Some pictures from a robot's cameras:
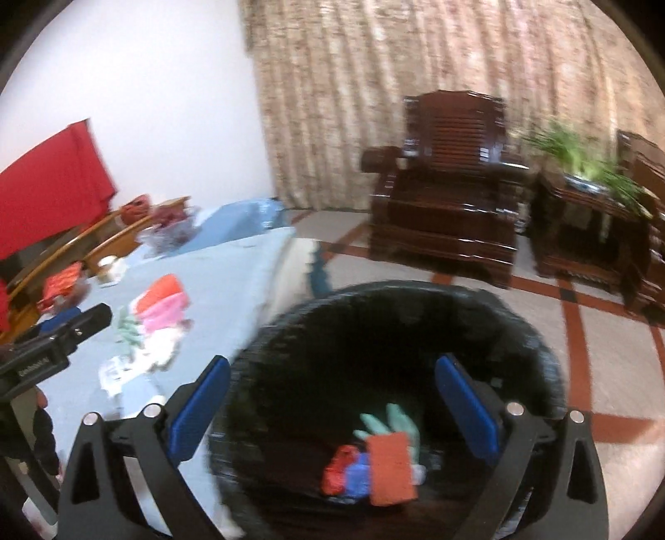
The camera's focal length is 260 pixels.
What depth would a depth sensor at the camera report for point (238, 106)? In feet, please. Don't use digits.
Six feet
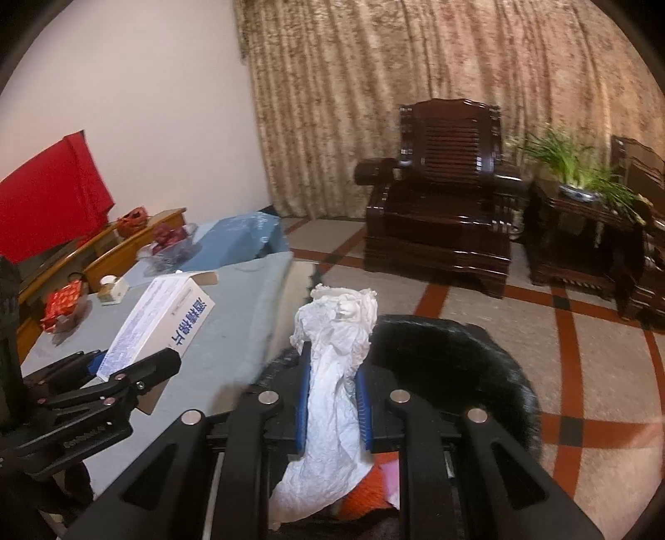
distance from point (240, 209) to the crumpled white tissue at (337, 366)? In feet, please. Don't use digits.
Eight feet
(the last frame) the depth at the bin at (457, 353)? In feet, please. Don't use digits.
One foot
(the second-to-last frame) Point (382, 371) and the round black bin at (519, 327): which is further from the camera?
Point (382, 371)
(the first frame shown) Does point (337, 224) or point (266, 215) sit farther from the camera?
Point (337, 224)
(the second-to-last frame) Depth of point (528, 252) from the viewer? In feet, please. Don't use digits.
Four feet
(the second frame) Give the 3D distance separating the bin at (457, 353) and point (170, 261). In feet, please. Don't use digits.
Three feet
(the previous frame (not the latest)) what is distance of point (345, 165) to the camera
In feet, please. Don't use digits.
Seven feet
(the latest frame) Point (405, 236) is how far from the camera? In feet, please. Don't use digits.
Four feet
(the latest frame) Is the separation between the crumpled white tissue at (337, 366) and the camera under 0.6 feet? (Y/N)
Y
